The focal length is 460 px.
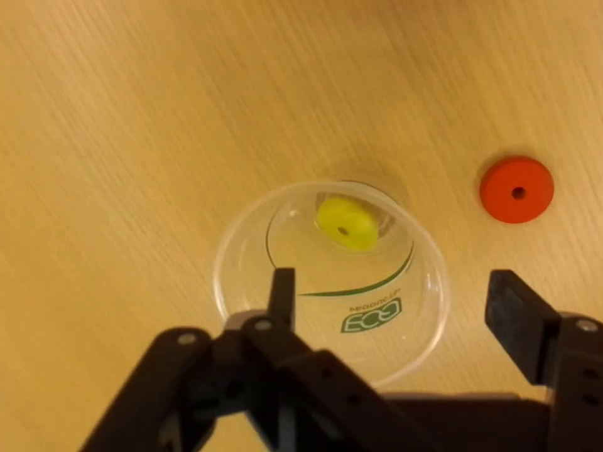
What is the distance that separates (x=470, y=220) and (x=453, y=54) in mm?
93

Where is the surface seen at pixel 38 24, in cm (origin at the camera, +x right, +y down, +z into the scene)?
(-16.0, -12.3, 28.5)

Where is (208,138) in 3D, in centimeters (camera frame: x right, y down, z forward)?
(-5.8, -5.4, 28.7)

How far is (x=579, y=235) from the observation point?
0.853ft

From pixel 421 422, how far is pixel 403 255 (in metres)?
0.204

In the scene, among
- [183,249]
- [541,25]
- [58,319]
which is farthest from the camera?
[58,319]

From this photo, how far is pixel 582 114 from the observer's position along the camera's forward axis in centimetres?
23.8

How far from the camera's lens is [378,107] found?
0.849ft

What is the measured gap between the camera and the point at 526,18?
0.229m

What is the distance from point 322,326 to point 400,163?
0.404 ft

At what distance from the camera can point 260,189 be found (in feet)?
0.959

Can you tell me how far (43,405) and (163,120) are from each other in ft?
0.956

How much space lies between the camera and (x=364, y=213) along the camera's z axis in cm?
26.6

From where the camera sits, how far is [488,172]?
0.254 metres

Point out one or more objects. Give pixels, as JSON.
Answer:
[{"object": "upright clear cup", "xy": [372, 317]}]

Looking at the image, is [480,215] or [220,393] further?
[480,215]

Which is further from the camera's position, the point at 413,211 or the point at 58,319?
the point at 58,319

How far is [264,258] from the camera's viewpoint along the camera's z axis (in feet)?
0.989
